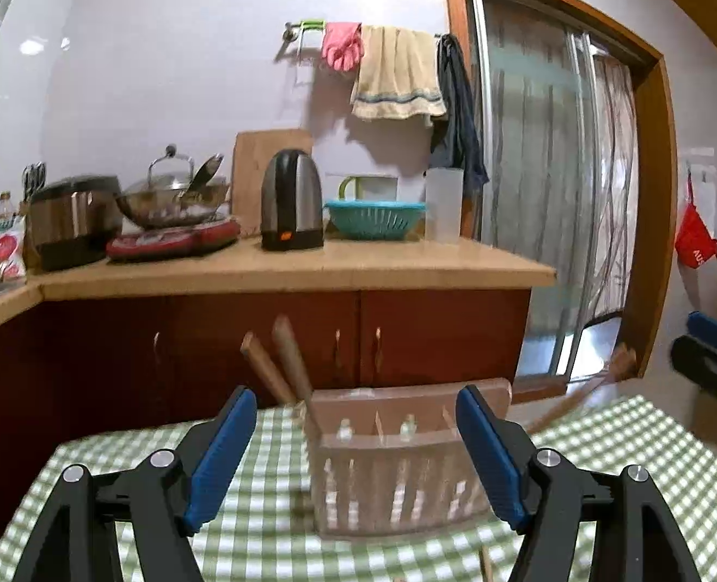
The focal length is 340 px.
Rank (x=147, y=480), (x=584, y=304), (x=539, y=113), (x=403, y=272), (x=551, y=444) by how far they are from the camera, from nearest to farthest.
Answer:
(x=147, y=480) → (x=551, y=444) → (x=403, y=272) → (x=539, y=113) → (x=584, y=304)

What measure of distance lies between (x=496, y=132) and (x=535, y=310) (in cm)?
92.1

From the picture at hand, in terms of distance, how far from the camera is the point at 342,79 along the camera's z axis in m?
0.993

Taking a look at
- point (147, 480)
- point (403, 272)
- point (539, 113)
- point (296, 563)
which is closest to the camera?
point (147, 480)

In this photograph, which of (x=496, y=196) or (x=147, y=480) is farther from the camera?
(x=496, y=196)

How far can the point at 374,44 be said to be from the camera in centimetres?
87.8

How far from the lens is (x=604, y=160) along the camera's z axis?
4.695 feet

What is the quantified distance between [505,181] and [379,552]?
1548 millimetres

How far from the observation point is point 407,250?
0.771 m

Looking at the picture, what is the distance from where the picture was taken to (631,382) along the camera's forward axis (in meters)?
1.557

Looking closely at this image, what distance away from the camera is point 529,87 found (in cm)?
129.6

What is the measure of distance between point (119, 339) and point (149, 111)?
882 mm

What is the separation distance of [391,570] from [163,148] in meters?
1.291

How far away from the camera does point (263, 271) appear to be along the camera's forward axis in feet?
1.829

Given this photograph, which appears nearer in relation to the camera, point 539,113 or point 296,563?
point 296,563

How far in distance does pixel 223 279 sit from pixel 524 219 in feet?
4.681

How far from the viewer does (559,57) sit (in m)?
1.238

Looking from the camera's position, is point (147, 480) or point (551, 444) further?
point (551, 444)

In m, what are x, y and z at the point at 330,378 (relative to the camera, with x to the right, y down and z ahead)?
(-0.056, 0.172, 0.642)

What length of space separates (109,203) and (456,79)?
1143mm

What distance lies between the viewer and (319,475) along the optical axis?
0.232m

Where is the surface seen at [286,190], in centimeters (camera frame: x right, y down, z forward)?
(-15.2, -21.4, 67.5)

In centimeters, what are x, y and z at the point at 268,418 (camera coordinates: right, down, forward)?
(-13.9, 19.4, 47.6)
